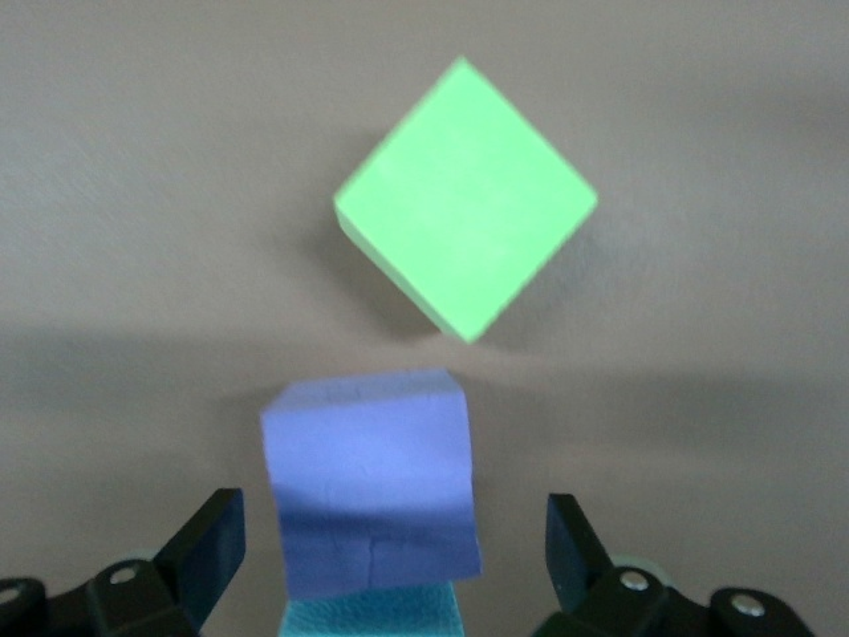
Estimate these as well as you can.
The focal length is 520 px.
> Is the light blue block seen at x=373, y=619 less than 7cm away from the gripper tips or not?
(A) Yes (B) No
A
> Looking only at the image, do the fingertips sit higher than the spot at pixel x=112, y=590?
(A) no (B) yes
B
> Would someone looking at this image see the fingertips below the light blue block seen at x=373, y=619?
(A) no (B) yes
A
